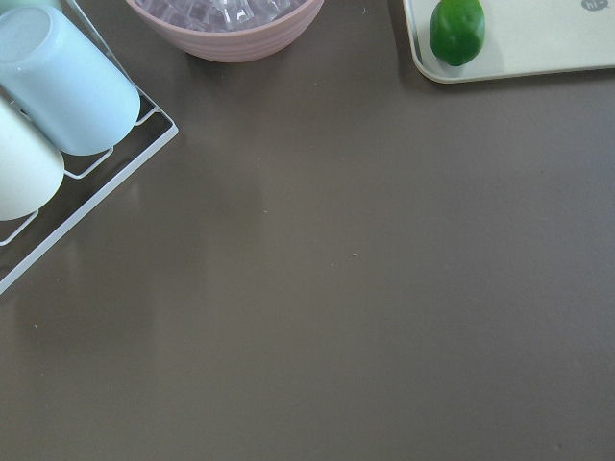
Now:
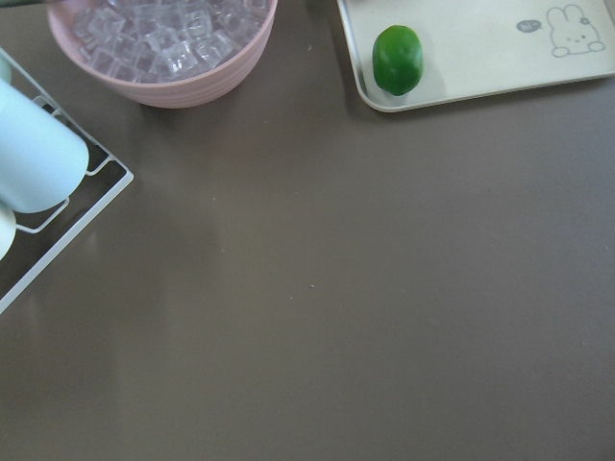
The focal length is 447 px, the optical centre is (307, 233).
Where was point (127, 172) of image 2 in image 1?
[172, 125]
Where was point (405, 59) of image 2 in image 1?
[467, 27]
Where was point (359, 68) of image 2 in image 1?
[415, 35]
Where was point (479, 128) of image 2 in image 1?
[535, 106]
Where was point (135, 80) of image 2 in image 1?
[189, 27]
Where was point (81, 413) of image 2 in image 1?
[114, 360]
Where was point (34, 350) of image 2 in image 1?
[71, 294]
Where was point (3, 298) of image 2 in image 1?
[43, 241]
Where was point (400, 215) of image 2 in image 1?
[446, 190]
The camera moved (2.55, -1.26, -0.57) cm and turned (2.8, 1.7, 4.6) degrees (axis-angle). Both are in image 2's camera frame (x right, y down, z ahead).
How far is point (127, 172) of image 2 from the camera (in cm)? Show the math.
Match in image 1: (172, 125)
Lens distortion: small
With the camera's turn undone = (172, 125) rotated by (-2.8, -1.7, -4.6) degrees = (151, 159)
Disparity in x = 151 - 127 = 24 px
Pixels from centre = 151 - 307 = -156 px
Depth = (focal length * move right - pixels from centre * move ahead) / disparity = (447 * 2.55 - (-156) * (-0.57)) / 24 = (1139.85 - 88.92) / 24 = 1050.93 / 24 = 43.8 cm
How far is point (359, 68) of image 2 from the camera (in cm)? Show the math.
Match in image 1: (415, 35)
Lens distortion: small
With the camera's turn undone = (415, 35) rotated by (-2.8, -1.7, -4.6) degrees = (384, 54)
Disparity in x = 384 - 359 = 25 px
Pixels from centre = 384 - 307 = 77 px
Depth = (focal length * move right - pixels from centre * move ahead) / disparity = (447 * 2.55 - 77 * (-0.57)) / 25 = (1139.85 - (-43.89)) / 25 = 1183.74 / 25 = 47.3 cm
